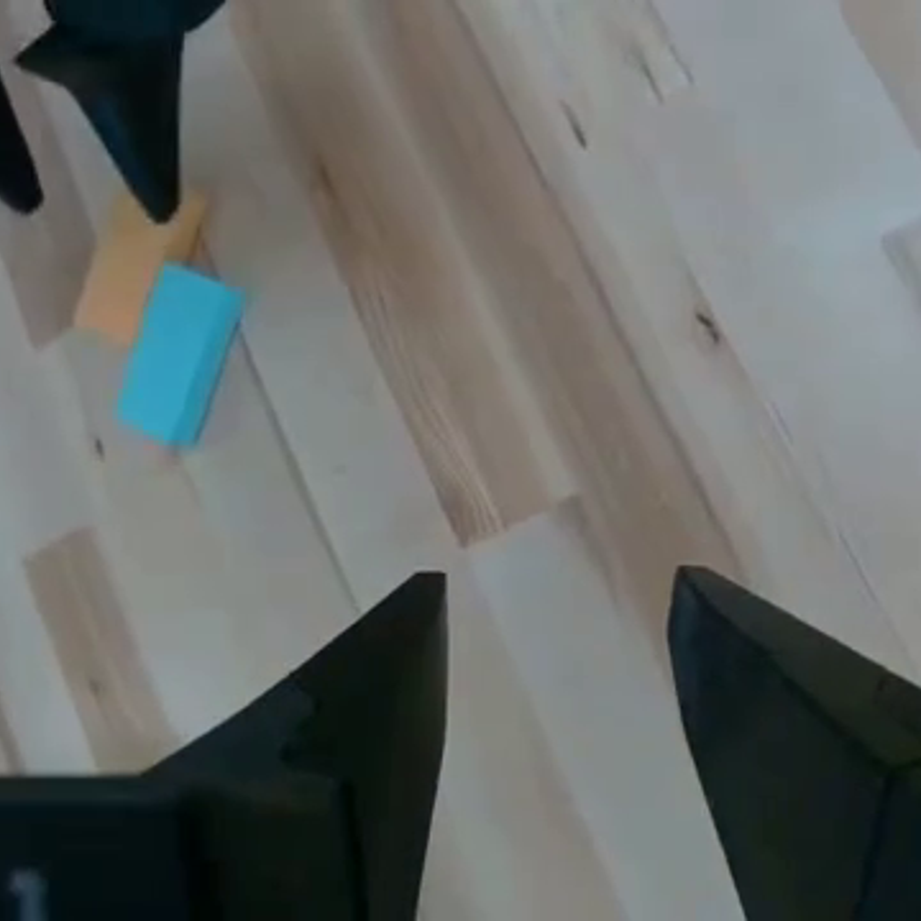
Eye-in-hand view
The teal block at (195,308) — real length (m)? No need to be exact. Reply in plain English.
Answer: It's 0.06 metres long.
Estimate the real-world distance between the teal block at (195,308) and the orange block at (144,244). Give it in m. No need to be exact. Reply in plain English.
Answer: Roughly 0.03 metres in a straight line.
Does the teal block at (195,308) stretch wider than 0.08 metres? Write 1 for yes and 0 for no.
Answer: 0
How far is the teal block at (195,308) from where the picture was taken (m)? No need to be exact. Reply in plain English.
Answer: Around 0.29 metres.
